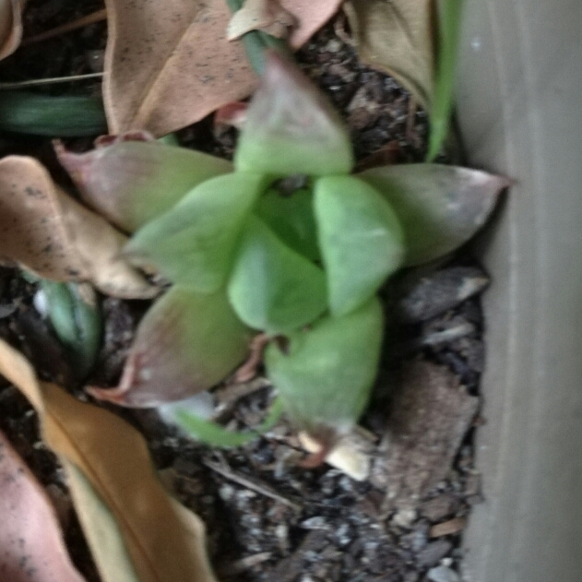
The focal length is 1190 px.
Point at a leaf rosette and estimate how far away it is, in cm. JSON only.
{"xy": [274, 251], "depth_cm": 15.1}
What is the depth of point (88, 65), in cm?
18.4
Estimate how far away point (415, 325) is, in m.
0.174
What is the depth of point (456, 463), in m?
0.175
